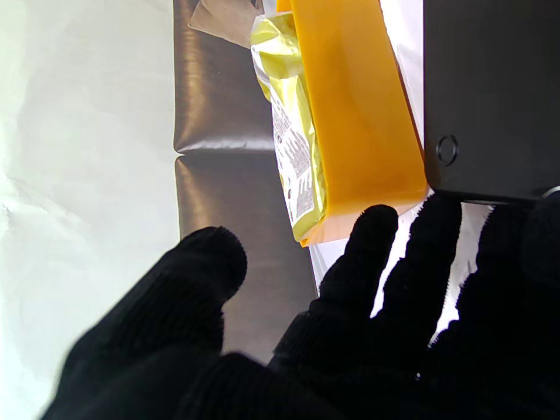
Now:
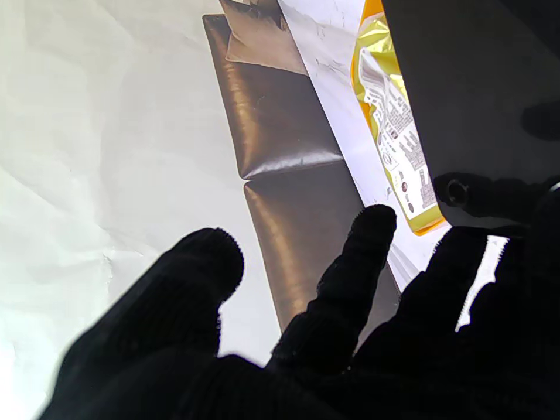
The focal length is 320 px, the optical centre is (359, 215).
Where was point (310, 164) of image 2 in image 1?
[254, 150]
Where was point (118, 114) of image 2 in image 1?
[53, 60]
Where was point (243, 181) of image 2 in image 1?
[176, 154]
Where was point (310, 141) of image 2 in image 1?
[258, 126]
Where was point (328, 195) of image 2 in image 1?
[265, 184]
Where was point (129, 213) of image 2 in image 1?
[42, 166]
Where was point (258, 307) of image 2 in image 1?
hidden
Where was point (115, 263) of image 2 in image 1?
[14, 216]
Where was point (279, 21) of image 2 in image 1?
[255, 0]
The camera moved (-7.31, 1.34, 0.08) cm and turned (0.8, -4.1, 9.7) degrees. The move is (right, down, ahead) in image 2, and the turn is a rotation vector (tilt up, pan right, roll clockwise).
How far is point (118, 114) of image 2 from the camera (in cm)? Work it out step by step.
In image 1: (53, 60)
Lens distortion: too large to triangulate
Depth by eye ~ 51.4 cm
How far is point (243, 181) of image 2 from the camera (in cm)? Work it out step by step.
In image 1: (176, 154)
Lens distortion: small
With the camera's turn undone = (176, 154) rotated by (-0.8, 4.1, -9.7) degrees = (199, 189)
Parallax in x = 199 - 243 = -44 px
Pixels from centre = 199 - 359 = -160 px
Depth = (focal length * move right - pixels from centre * move ahead) / parallax = (320 * (-7.31) - (-160) * 0.08) / (-44) = (-2339.2 - (-12.8)) / (-44) = -2326.4 / (-44) = 52.9 cm
